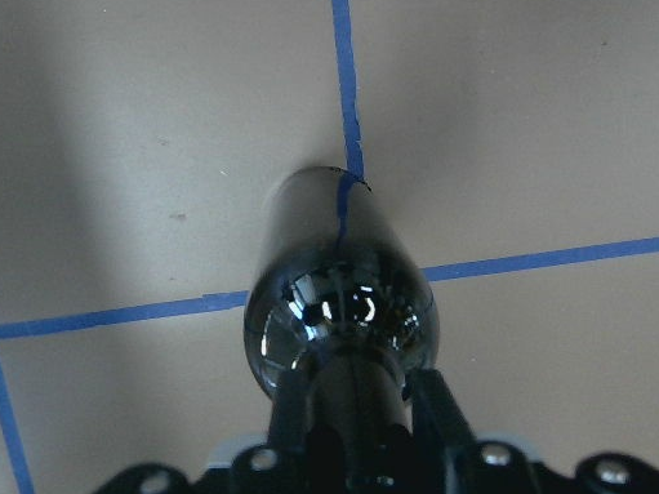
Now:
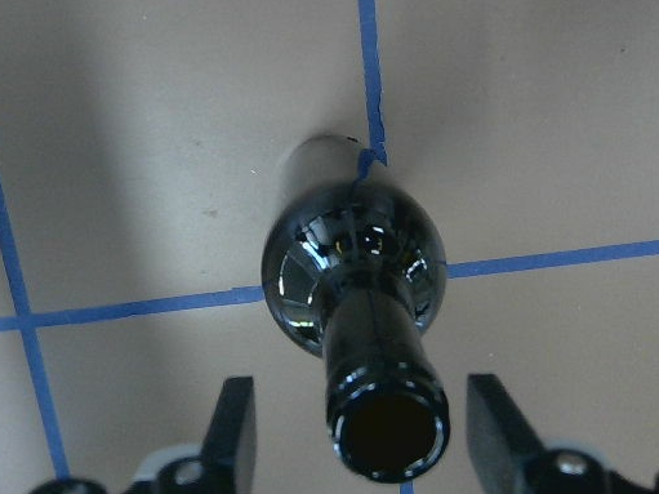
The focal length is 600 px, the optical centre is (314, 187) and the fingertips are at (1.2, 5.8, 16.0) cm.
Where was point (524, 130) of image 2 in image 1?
[508, 129]
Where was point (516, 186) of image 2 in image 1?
[502, 187]
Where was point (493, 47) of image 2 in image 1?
[475, 41]
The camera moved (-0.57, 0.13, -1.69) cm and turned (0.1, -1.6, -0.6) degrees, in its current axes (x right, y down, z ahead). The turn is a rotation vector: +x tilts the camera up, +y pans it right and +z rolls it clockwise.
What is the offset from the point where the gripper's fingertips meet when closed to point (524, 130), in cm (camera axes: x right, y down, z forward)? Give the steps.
Match in image 1: (508, 129)
Lens distortion: small
Without the rotation = (508, 129) rotated by (-0.1, 1.6, 0.6) degrees = (527, 132)
Shift in x = 527 − 524 = 3 px, too small to triangulate
Depth by eye ≈ 37.1 cm
Right of the camera = (x − centre x) × depth / focal length = (524 − 314) × 37.1 / 600 = 13.0 cm
Down from the camera = (y − centre y) × depth / focal length = (130 − 187) × 37.1 / 600 = -3.5 cm
Offset = (right, down, depth) − fingertips = (13.0, -3.5, 37.1) − (1.2, 5.8, 16.0) = (11.8, -9.3, 21.1) cm
Would the fingertips close on that exact spot? no
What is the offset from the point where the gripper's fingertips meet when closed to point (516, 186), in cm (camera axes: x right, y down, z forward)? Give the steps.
Match in image 1: (502, 187)
Lens distortion: small
Without the rotation = (502, 187) rotated by (-0.1, 1.6, 0.6) degrees = (521, 190)
Shift in x = 521 − 516 = 5 px, too small to triangulate
Depth by eye ≈ 37.9 cm
Right of the camera = (x − centre x) × depth / focal length = (516 − 314) × 37.9 / 600 = 12.8 cm
Down from the camera = (y − centre y) × depth / focal length = (186 − 187) × 37.9 / 600 = -0.1 cm
Offset = (right, down, depth) − fingertips = (12.8, -0.1, 37.9) − (1.2, 5.8, 16.0) = (11.6, -5.9, 21.9) cm
Would the fingertips close on that exact spot? no
